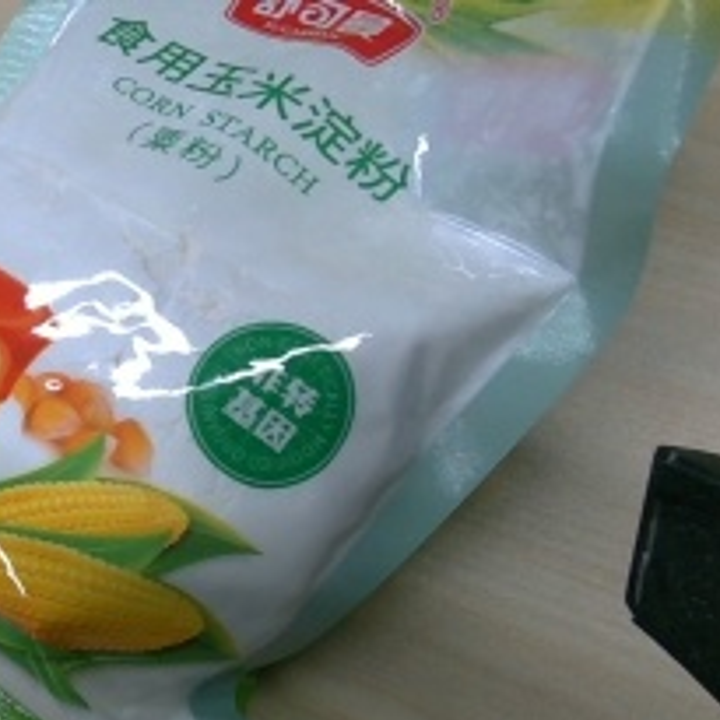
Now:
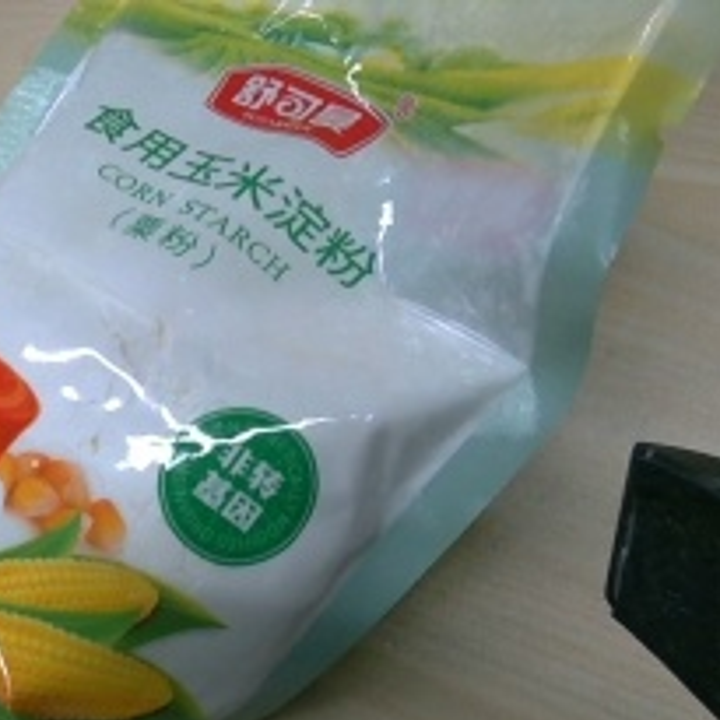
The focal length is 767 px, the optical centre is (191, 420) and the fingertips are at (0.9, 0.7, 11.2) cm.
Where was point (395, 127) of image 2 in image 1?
[429, 31]
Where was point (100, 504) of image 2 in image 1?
[125, 424]
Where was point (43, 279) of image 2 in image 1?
[59, 196]
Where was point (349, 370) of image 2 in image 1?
[384, 282]
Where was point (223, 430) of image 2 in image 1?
[253, 345]
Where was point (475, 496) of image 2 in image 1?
[518, 419]
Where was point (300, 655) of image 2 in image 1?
[335, 584]
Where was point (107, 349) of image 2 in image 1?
[127, 265]
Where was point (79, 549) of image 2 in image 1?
[103, 472]
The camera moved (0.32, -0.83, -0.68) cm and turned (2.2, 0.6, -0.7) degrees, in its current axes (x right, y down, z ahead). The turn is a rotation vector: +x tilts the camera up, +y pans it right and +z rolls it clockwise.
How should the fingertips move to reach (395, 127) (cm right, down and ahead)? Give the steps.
In image 1: (429, 31)
Lens distortion: small
With the camera's turn undone = (429, 31) rotated by (-2.2, -0.6, 0.7) degrees = (420, 71)
Disparity in y = 71 - 127 = -56 px
Pixels from centre = 71 - 420 = -349 px
Depth = (focal length · move down - pixels from centre · move ahead) / disparity = (767 · (-0.83) - (-349) · (-0.68)) / (-56) = (-636.61 - 237.32) / (-56) = -873.93 / (-56) = 15.6 cm
Right of the camera = (x - centre x) · depth / focal length = (395 - 191) · 15.6 / 767 = 4.1 cm
Down from the camera = (y - centre y) · depth / focal length = (127 - 420) · 15.6 / 767 = -6.0 cm
Offset = (right, down, depth) - fingertips = (4.1, -6.0, 15.6) - (0.9, 0.7, 11.2) = (3.2, -6.7, 4.4) cm
If I closed now, would that point be between the fingertips? no
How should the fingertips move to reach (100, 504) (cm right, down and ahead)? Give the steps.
In image 1: (125, 424)
Lens distortion: small
With the camera's turn undone = (125, 424) rotated by (-2.2, -0.6, 0.7) degrees = (117, 453)
Disparity in y = 453 - 504 = -51 px
Pixels from centre = 453 - 420 = 33 px
Depth = (focal length · move down - pixels from centre · move ahead) / disparity = (767 · (-0.83) - 33 · (-0.68)) / (-51) = (-636.61 - (-22.44)) / (-51) = -614.17 / (-51) = 12.0 cm
Right of the camera = (x - centre x) · depth / focal length = (100 - 191) · 12.0 / 767 = -1.4 cm
Down from the camera = (y - centre y) · depth / focal length = (504 - 420) · 12.0 / 767 = 1.3 cm
Offset = (right, down, depth) - fingertips = (-1.4, 1.3, 12.0) - (0.9, 0.7, 11.2) = (-2.3, 0.6, 0.8) cm
If I closed now, would that point be between the fingertips? maybe
